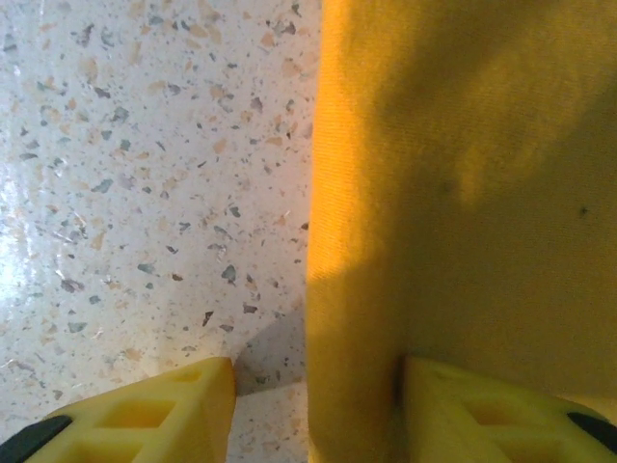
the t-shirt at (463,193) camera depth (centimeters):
8.0
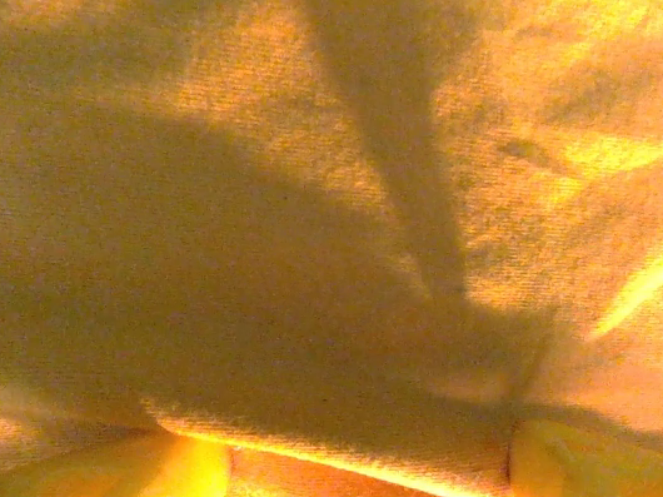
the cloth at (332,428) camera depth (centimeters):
8.5
